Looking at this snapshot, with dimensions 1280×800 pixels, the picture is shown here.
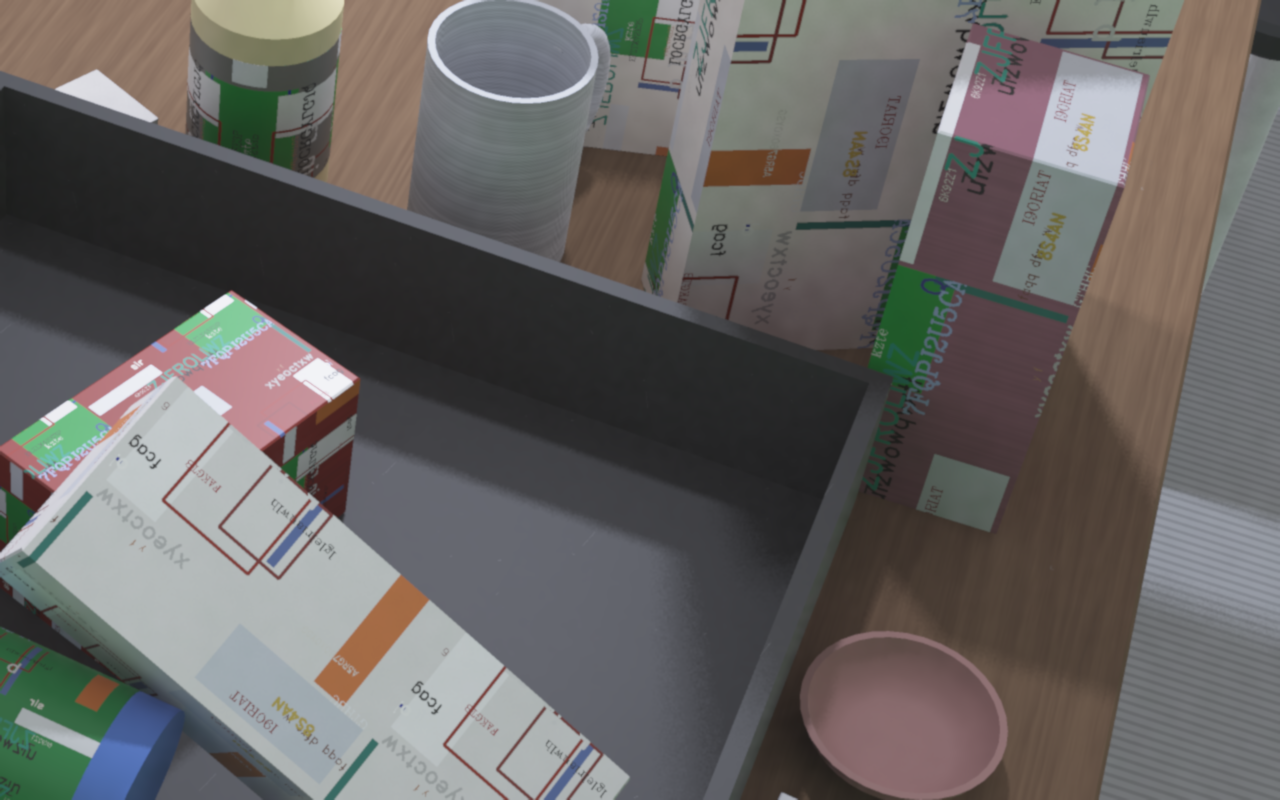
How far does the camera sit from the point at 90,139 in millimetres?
1127

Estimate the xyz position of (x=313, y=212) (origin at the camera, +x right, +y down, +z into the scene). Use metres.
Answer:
(-0.136, -0.078, 1.113)

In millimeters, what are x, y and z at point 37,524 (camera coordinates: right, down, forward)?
(-192, 40, 853)

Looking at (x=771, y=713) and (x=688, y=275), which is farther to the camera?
(x=688, y=275)

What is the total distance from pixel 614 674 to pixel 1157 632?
1.133 meters

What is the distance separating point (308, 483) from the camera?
3.406 ft

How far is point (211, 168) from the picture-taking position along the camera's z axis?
1115 mm

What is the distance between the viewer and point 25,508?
981 millimetres

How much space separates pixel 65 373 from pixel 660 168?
1.019 feet

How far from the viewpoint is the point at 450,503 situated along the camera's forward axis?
1.093m

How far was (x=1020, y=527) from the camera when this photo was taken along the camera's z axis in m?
1.137

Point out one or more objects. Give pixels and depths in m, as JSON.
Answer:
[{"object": "bowl", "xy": [903, 716], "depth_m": 1.049}]

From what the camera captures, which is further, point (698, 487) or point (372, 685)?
point (698, 487)

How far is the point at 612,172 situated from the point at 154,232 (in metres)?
0.228

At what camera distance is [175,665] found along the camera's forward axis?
843 millimetres

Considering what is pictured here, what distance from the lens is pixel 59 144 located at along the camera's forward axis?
1135 mm

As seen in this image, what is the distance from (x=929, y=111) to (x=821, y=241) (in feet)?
0.256

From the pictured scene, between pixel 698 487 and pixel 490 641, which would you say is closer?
pixel 490 641
